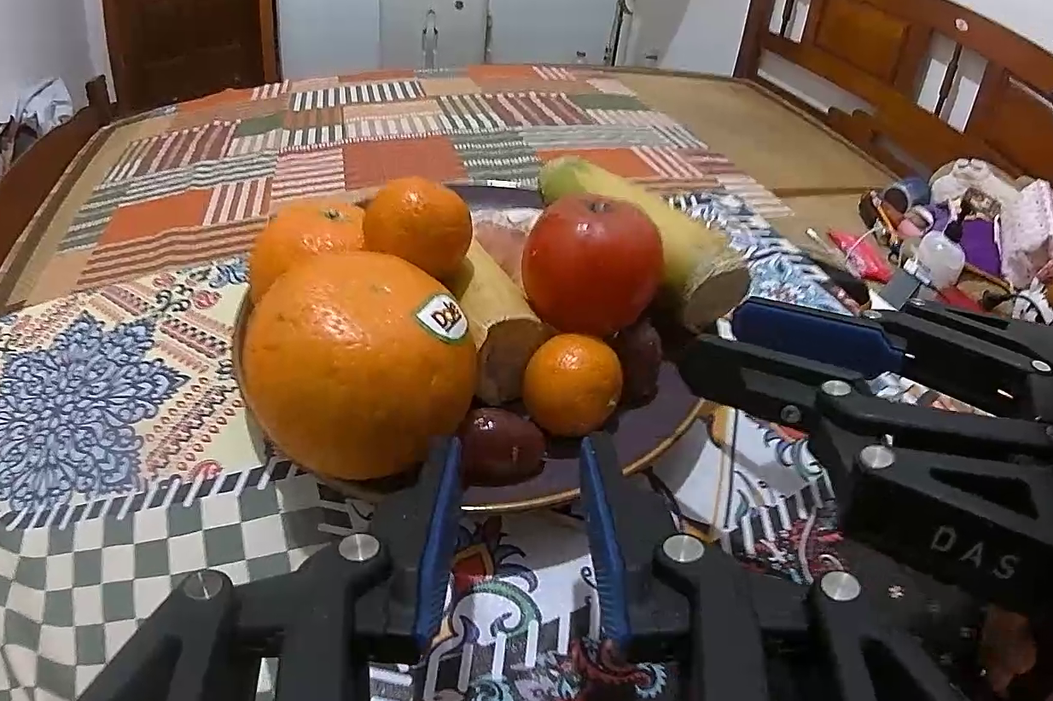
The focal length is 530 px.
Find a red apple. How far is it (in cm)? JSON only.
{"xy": [592, 266], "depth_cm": 16.2}
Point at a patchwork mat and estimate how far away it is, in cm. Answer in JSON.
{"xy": [394, 147], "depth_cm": 81.6}
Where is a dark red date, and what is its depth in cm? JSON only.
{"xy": [503, 447], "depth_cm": 15.0}
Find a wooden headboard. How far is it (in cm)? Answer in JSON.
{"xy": [891, 49], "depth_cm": 98.9}
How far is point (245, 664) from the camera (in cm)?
6.0
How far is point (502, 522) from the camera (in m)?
0.160
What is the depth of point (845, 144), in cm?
118.2
